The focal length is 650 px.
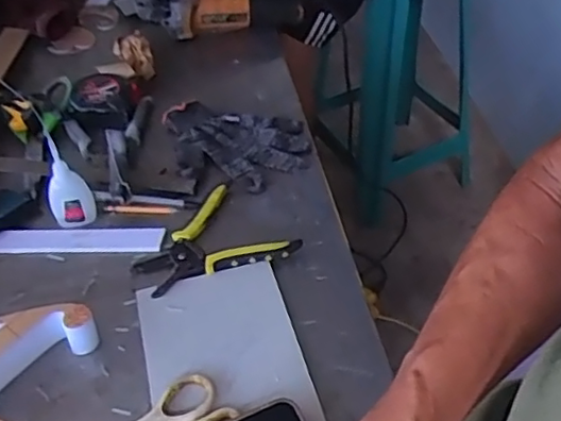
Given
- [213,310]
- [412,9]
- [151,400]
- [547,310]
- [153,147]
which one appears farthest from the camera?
[412,9]

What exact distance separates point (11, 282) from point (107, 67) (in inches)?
13.53

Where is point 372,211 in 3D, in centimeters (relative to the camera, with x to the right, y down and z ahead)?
(26.7, 0.2, 188.5)

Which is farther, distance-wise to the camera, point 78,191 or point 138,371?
point 78,191

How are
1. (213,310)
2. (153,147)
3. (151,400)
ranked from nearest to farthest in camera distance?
(151,400) < (213,310) < (153,147)

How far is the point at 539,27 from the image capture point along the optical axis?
1836mm

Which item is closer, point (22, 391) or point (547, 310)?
point (547, 310)

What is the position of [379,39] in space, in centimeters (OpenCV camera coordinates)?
(25.1, -43.0, 163.7)

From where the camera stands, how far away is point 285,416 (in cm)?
52.6

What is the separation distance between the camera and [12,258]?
69.8 cm

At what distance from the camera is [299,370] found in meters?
0.580

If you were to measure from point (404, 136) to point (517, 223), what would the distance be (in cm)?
158.8

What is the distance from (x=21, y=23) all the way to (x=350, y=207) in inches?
42.60

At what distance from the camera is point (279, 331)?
2.016 feet

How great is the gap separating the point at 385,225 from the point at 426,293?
37.8cm

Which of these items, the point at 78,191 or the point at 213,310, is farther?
the point at 78,191

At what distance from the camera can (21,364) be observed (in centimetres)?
57.9

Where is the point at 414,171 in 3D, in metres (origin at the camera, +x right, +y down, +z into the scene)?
(0.375, -0.108, 1.811)

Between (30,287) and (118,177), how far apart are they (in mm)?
154

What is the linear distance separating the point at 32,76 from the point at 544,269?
73.2 cm

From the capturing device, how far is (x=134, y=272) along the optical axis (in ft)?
2.218

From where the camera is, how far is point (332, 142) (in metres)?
1.852

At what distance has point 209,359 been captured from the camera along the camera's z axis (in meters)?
0.594
